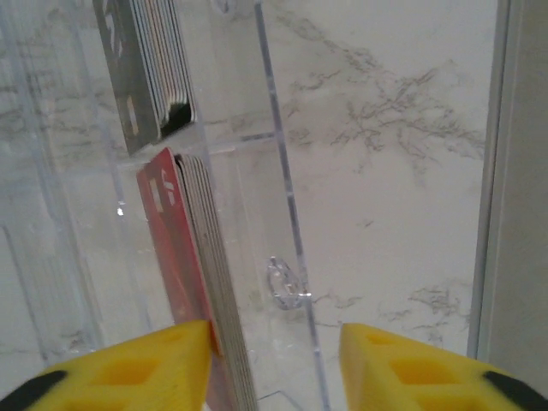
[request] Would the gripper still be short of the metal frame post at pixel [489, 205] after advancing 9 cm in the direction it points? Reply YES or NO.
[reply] YES
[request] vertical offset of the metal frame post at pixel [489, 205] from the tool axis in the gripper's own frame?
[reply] down 4.0 cm
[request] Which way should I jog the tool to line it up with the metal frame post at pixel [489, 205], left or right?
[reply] right
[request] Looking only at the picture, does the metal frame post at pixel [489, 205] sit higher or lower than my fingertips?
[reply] higher
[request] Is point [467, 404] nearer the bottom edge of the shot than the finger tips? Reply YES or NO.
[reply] YES
